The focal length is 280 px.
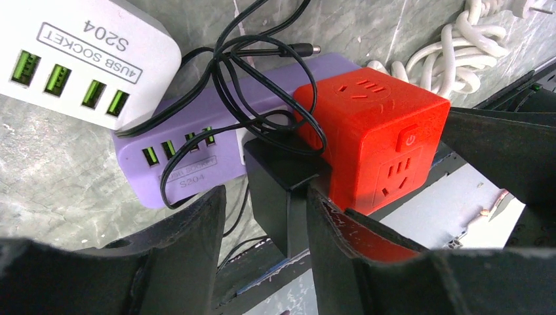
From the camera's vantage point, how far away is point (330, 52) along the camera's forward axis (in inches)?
7.85

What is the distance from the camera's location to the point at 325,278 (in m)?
0.087

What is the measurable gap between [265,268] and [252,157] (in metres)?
0.209

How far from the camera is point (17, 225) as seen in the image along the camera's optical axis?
160mm

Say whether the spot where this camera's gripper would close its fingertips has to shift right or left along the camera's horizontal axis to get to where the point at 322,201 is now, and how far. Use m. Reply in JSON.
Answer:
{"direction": "right", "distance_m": 0.024}

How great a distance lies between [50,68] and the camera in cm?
10.3

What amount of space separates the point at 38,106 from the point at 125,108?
0.047 m

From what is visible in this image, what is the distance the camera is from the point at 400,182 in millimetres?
158

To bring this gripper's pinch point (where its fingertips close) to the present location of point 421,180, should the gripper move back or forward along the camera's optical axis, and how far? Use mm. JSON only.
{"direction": "forward", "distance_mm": 20}

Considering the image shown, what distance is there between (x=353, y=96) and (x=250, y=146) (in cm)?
6.3

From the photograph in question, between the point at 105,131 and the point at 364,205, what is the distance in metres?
0.147

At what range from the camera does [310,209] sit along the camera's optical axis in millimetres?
128

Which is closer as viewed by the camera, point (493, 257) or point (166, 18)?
point (493, 257)

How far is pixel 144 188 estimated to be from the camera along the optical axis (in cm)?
15.1

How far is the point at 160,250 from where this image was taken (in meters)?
0.069

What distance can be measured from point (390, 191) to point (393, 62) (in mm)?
132

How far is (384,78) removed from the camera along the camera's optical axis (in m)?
0.163

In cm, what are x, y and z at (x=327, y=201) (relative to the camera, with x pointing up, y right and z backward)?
(-1.8, 2.1, -11.7)

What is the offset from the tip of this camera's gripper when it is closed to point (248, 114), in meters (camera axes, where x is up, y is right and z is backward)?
(0.042, -0.009, -0.003)

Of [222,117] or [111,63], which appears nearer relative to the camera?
[111,63]

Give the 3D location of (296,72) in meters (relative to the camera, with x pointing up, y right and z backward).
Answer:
(0.055, 0.012, -0.179)

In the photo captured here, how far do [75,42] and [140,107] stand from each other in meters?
0.034

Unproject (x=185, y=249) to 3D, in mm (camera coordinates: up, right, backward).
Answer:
(-26, -27, -83)

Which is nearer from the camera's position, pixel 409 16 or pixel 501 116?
pixel 501 116

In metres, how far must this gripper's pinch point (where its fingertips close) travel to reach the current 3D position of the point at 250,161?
0.024

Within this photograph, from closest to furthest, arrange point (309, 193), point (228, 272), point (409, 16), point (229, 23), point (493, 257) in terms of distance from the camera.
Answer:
point (493, 257)
point (309, 193)
point (229, 23)
point (409, 16)
point (228, 272)

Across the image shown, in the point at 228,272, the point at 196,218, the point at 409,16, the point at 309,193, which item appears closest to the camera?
the point at 196,218
